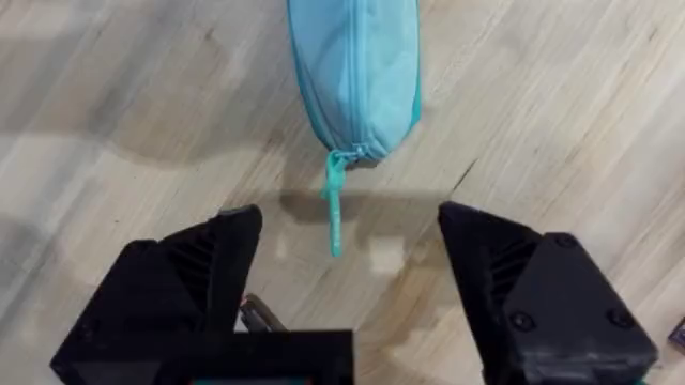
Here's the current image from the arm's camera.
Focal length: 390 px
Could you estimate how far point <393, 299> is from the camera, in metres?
Close to 0.299 m.
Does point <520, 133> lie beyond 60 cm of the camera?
No.
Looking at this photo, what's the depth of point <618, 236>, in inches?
11.9 in or so.
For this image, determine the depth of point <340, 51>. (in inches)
Approximately 8.0 in.
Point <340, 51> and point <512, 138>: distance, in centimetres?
Straight line: 15.8 cm.
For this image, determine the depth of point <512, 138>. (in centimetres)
Its depth is about 29.2 cm.
